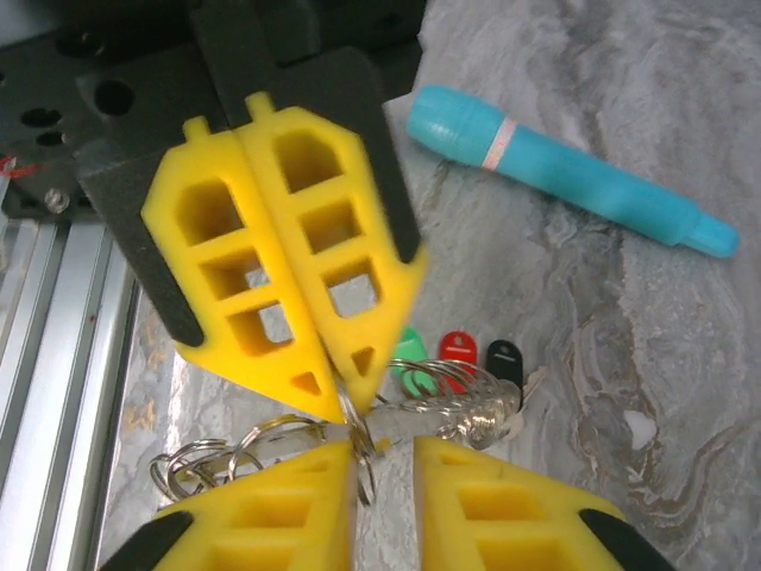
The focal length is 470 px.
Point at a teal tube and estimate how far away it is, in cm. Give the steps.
Pixel: (458, 125)
Edge pixels: (413, 105), (730, 255)
Size in the image = √((730 − 413)² + (255 − 105)²) = 351 px
Physical size ≈ 23.3 cm
Depth = focal length × physical size ÷ size in the image = 470 × 23.3 ÷ 351 = 31.2 cm
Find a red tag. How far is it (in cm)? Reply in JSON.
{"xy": [458, 345], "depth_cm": 27.5}
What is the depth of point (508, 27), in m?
0.413
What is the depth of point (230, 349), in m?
0.085
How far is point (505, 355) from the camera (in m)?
0.272
